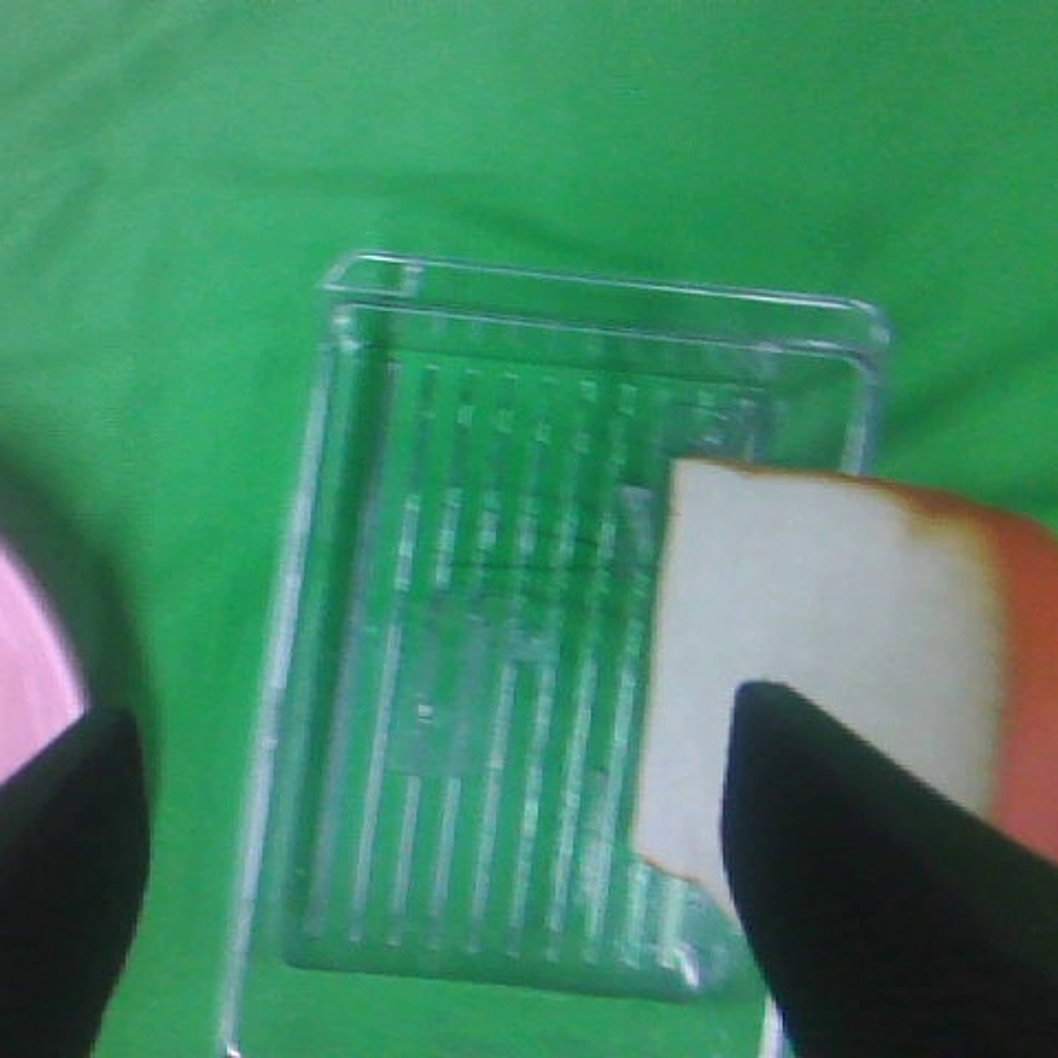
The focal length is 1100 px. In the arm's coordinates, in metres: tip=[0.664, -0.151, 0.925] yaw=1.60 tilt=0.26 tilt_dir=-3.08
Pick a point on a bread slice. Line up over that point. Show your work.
Bread slice: pixel (931, 616)
Going straight down, the gripper lands at: (409, 532)
Offset right in the picture ~ 0.089 m
Offset up in the picture ~ 0.003 m
Picture right, in the arm's axes = (cos(yaw), sin(yaw)) = (cos(1.60), sin(1.60)) = (-0.029, 1.000)
Picture up, in the arm's axes = (-sin(yaw), cos(yaw)) = (-1.000, -0.029)
Move = offset right * picture right + offset up * picture up = 0.089 * (-0.029, 1.000) + 0.003 * (-1.000, -0.029) = (-0.006, 0.089) m
Target = tip + move = (0.664, -0.151) + (-0.006, 0.089) = (0.658, -0.062) m
Distance to move = sqrt((-0.006)**2 + 0.089**2) = 0.089 m
Lined up already (within 0.02 m)? 0.089 >= 0.02, so no
